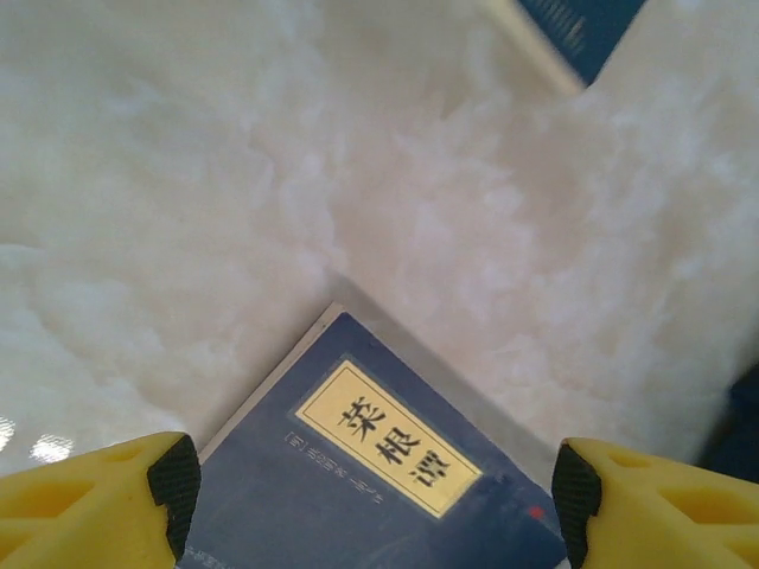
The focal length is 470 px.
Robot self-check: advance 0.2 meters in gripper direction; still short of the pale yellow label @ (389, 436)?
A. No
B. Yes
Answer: A. No
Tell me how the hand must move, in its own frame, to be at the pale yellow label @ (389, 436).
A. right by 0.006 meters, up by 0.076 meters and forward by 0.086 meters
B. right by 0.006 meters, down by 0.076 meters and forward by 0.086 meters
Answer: B. right by 0.006 meters, down by 0.076 meters and forward by 0.086 meters
